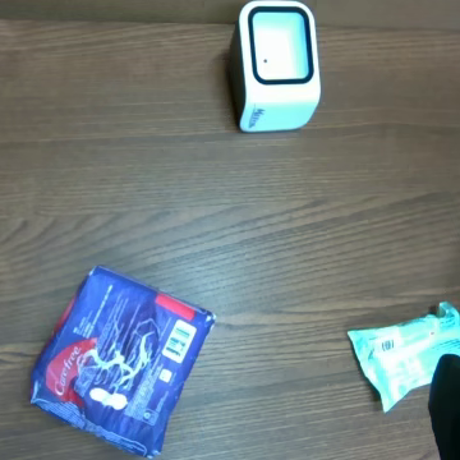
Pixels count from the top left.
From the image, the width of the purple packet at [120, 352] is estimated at 12 centimeters.
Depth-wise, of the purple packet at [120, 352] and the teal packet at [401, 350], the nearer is the purple packet.
